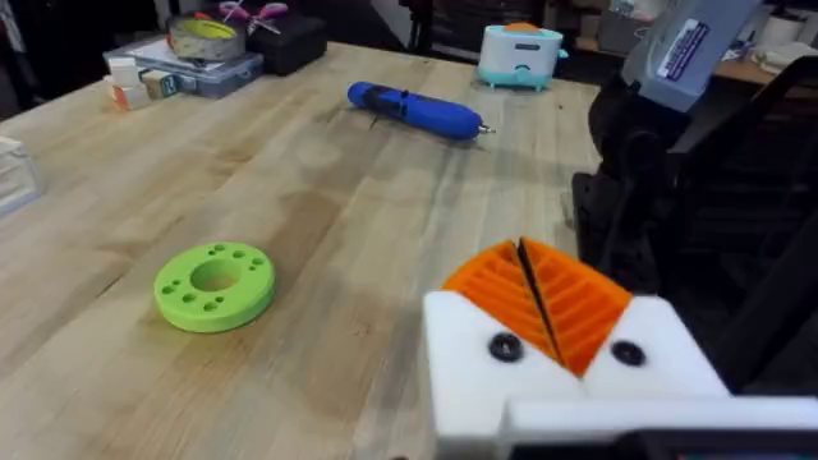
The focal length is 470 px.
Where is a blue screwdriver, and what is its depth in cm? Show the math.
Pixel: (416, 110)
Edges: (348, 91), (491, 131)
Size in pixels = sqrt((491 - 348)^2 + (131 - 91)^2) = 148 px
Physical size: about 21.6 cm
Depth = focal length * physical size / size in pixels = 470 * 21.6 / 148 = 68.6 cm
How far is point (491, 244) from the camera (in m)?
0.462
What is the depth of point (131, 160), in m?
0.526
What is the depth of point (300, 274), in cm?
40.4
